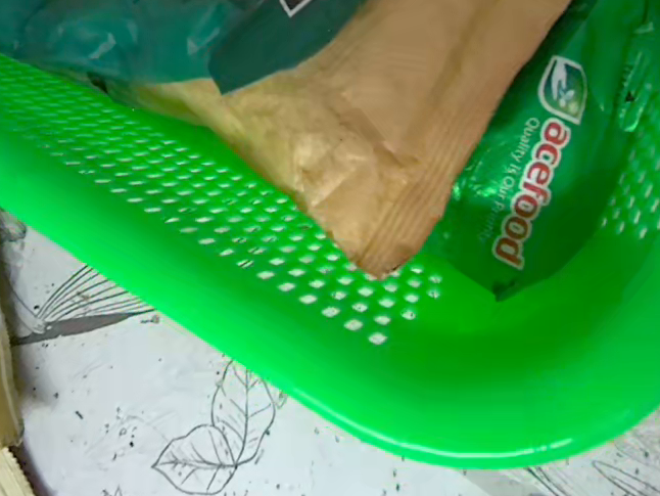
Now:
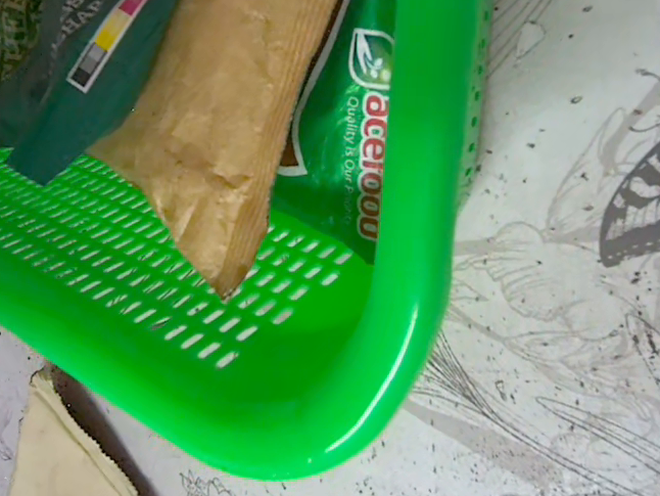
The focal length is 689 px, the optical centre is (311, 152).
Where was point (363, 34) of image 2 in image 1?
[563, 62]
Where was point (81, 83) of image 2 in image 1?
[288, 5]
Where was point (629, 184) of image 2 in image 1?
out of view
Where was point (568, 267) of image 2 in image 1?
hidden
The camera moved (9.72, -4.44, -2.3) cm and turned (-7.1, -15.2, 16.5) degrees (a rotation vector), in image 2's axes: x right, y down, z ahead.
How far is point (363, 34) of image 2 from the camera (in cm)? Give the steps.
Match in image 1: (563, 62)
Lens distortion: small, but non-square pixels can throw off triangulation
Estimated depth ≈ 19.9 cm
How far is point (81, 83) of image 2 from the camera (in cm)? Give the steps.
Match in image 1: (288, 5)
Lens distortion: small, but non-square pixels can throw off triangulation
Estimated depth ≈ 21.1 cm
